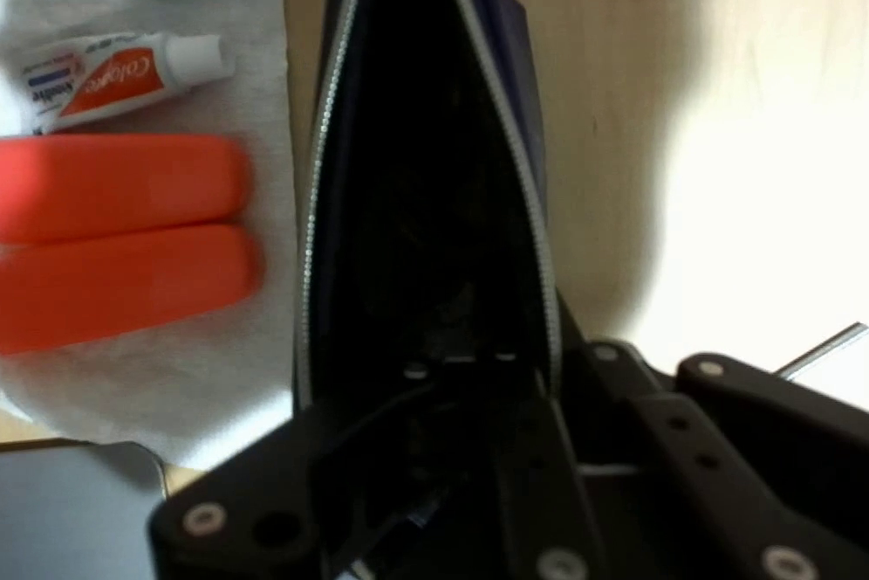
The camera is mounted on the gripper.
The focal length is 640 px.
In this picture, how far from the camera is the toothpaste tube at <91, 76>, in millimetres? About 254 mm.
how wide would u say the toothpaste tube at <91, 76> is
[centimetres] About 3 cm.
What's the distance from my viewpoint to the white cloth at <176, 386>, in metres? About 0.28 m.
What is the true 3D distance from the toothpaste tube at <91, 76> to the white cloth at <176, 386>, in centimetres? About 13 cm.
